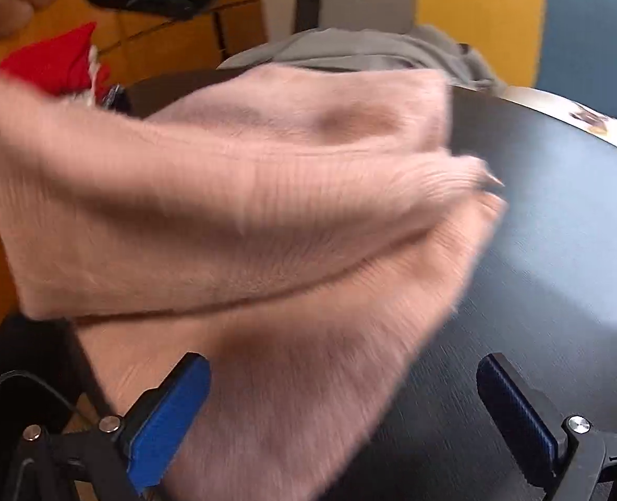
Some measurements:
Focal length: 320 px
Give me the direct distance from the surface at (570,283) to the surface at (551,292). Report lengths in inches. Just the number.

0.7

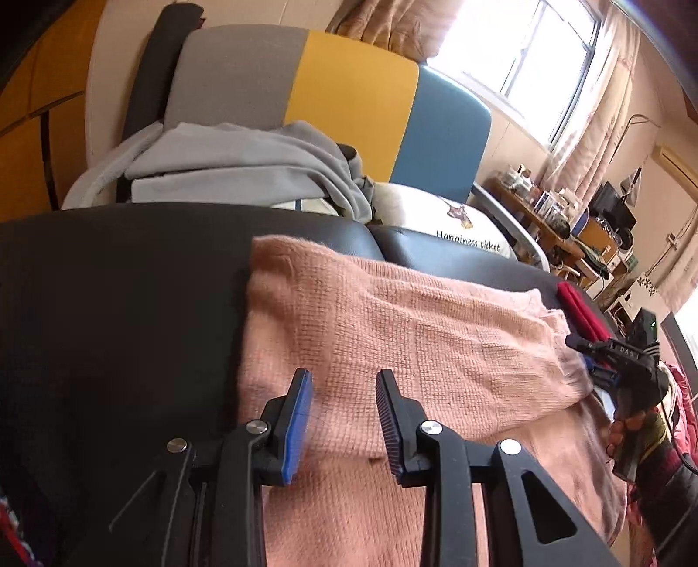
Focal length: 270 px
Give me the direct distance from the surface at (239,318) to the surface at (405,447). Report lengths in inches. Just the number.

6.6

